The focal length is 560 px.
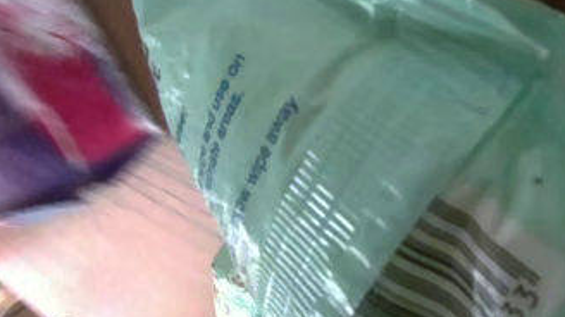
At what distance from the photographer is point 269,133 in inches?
2.88

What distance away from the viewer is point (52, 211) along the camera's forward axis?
18.5 cm

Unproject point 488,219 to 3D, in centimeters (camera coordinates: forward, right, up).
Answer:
(5.8, 2.2, -0.7)

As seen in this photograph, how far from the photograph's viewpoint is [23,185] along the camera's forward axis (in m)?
0.172

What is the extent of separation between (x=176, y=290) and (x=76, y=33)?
0.151m

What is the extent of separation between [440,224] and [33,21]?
141 mm

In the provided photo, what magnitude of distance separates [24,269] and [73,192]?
1.633 ft

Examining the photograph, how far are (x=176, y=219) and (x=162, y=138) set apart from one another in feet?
0.155

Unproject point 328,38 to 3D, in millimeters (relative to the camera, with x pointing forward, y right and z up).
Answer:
(71, 6, 15)

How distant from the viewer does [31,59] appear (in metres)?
0.165

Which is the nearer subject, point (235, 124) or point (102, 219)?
point (235, 124)

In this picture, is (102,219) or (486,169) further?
(102,219)

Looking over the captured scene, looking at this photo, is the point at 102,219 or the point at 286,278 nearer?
the point at 286,278

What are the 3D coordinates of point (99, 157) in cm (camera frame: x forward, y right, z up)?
(17.8, -5.3, 0.1)

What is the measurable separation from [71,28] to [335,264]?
133 mm

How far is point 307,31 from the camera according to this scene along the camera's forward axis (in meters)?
0.072

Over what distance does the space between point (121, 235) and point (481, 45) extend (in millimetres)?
263

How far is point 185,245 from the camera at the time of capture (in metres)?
0.241

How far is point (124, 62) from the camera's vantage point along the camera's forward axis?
0.182 meters

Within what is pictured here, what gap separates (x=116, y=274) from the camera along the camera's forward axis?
1.171 ft

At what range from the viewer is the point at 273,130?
7.3 cm
